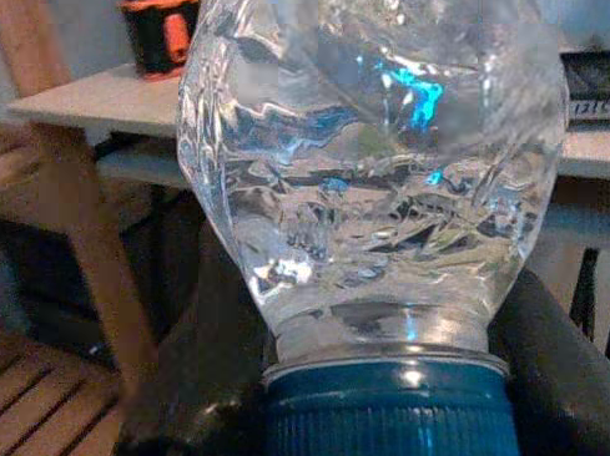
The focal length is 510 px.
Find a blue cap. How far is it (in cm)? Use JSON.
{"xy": [331, 442], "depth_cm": 5.6}
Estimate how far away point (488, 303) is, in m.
0.066
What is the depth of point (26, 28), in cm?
56.0
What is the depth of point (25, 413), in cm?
86.5
